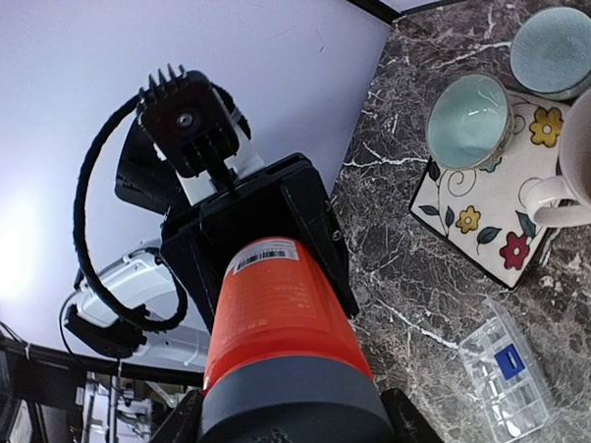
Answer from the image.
(1) If the gripper pushed the mug at pixel (582, 166) sideways away from itself, which way would the mug at pixel (582, 166) slide, right or left, from the camera's view?
Solution: right
(2) If a lamp at the camera lit two equally pale objects, which would get more light, the mug at pixel (582, 166) or the floral tile at pixel (473, 208)?
Solution: the mug
(3) Which gripper side, left or right, should face the mug at pixel (582, 166) for a sideways push, as the camera sees it?
Solution: right
(4) If someone blew on the floral tile at pixel (473, 208) from the side facing the middle of the photo, which way would it drift in the image, right or left?
Solution: right
(5) If the gripper moved sideways into the floral tile at pixel (473, 208), which side of the gripper, left or right, would trail behind the contact, as the camera sees it?
Solution: left
